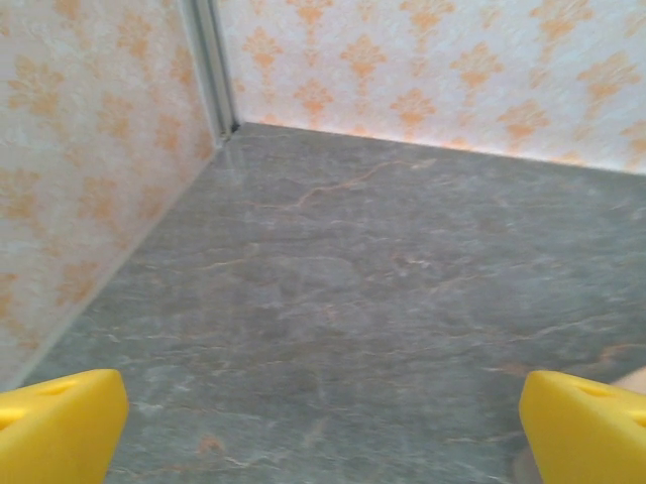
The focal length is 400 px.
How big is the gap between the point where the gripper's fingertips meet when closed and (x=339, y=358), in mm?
241

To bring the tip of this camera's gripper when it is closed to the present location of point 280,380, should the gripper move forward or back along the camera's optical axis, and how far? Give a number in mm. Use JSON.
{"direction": "forward", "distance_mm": 222}

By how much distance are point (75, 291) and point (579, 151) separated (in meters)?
0.632

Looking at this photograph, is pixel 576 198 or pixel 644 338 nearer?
pixel 644 338

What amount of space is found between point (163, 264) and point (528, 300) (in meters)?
0.355

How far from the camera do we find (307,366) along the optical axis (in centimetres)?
32.3

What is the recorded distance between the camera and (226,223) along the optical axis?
1.468 feet

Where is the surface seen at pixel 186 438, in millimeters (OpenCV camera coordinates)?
(-96, 142, 287)

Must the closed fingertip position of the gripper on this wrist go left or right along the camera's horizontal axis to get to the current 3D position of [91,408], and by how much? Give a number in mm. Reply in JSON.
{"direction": "left", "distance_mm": 48}

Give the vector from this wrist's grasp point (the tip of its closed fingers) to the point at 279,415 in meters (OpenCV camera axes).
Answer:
(-0.030, 0.094, 0.202)

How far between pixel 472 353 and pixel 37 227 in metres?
0.409

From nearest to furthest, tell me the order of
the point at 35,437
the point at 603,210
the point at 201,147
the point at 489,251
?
the point at 35,437 → the point at 489,251 → the point at 603,210 → the point at 201,147

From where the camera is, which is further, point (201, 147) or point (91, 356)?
point (201, 147)

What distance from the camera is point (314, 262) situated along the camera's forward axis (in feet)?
1.316

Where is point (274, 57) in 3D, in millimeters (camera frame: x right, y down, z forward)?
(-62, -260, 555)

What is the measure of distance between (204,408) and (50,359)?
14.8cm

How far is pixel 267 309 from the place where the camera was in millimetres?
364

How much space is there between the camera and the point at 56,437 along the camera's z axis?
7.1 centimetres

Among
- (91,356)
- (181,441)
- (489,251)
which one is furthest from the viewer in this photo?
(489,251)

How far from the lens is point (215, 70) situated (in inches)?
22.30

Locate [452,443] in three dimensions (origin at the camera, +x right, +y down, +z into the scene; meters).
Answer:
(0.095, 0.141, 0.277)

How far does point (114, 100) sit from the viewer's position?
43.3cm

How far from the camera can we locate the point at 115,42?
41.8 cm

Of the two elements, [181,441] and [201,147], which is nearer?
[181,441]

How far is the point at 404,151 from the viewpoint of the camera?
53.4 centimetres

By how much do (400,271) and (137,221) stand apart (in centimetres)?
33.6

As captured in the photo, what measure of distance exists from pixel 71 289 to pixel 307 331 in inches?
10.59
